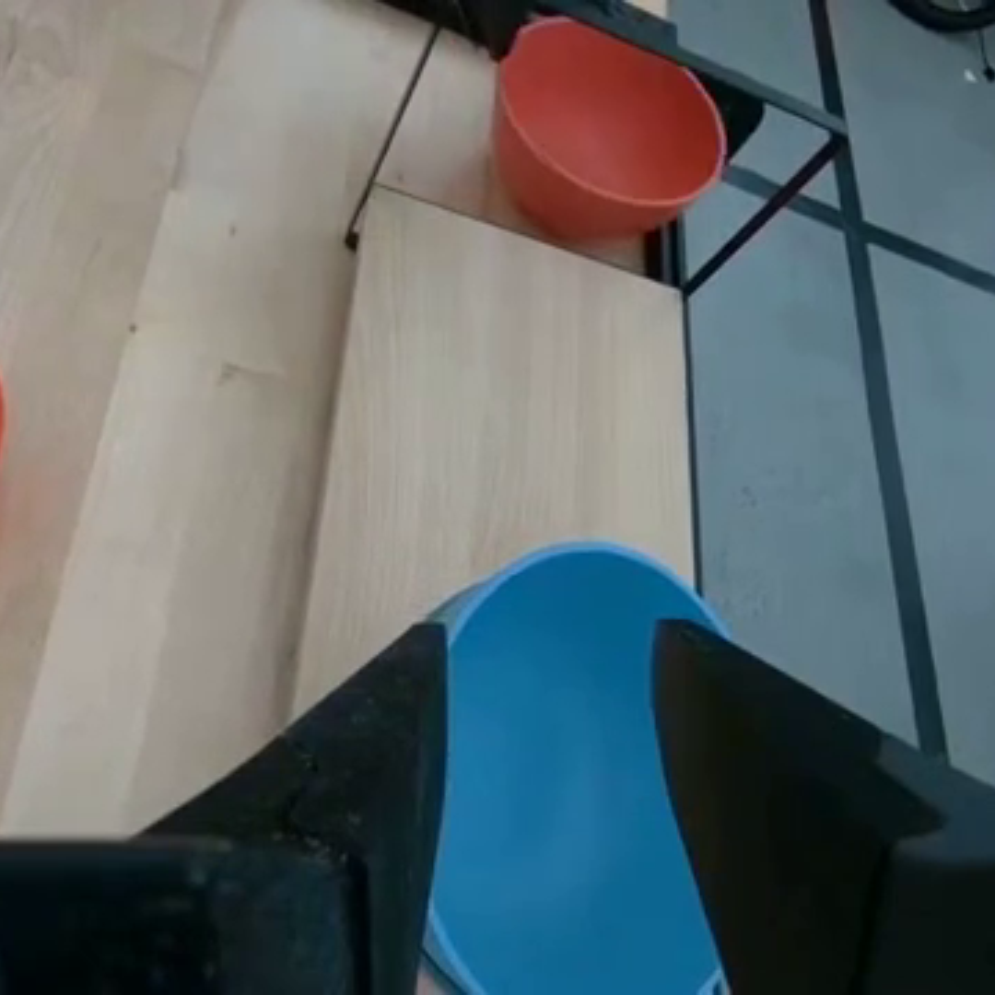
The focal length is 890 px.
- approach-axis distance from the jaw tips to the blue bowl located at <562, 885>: 16.3 cm
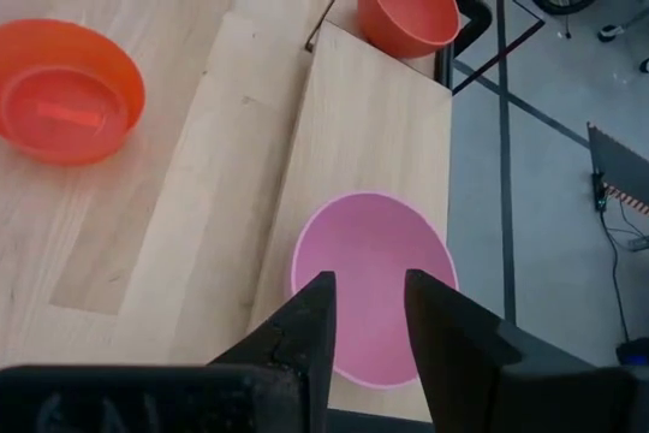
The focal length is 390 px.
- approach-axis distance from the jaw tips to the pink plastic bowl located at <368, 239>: 22.0 cm
